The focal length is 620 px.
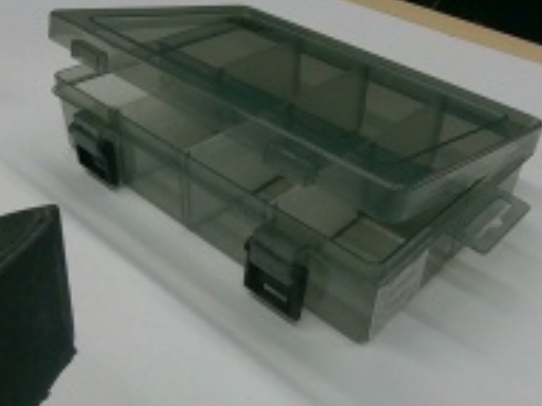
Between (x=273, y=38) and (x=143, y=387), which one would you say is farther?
(x=273, y=38)

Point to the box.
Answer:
[282, 168]

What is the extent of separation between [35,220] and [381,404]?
157 mm

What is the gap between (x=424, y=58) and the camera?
0.443m

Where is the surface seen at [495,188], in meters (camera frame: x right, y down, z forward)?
(0.093, -0.006, 0.250)

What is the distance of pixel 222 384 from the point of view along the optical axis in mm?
213

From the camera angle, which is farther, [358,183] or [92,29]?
[92,29]

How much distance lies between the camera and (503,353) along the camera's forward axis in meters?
0.226

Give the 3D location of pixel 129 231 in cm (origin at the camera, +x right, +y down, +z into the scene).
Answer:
(-6.1, 1.2, 27.6)

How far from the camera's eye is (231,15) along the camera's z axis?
0.363m

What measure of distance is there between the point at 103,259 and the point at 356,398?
0.119 meters

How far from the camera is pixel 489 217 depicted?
238 mm

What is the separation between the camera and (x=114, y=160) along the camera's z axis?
28.8 cm

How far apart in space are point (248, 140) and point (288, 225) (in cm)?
3.4

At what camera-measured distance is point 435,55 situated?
44.7 centimetres

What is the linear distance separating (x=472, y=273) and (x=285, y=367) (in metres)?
0.095

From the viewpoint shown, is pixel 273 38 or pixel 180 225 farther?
pixel 273 38

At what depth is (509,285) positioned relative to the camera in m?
0.255
